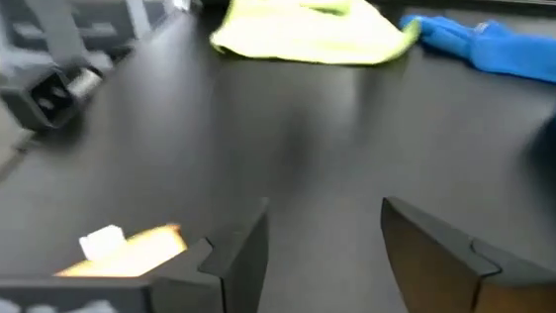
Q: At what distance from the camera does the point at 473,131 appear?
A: 30.7 centimetres
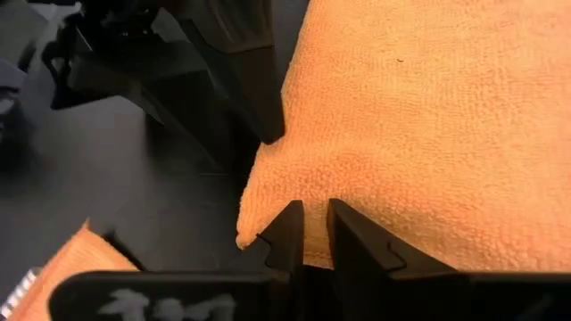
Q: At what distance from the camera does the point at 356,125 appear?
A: 12.4 centimetres
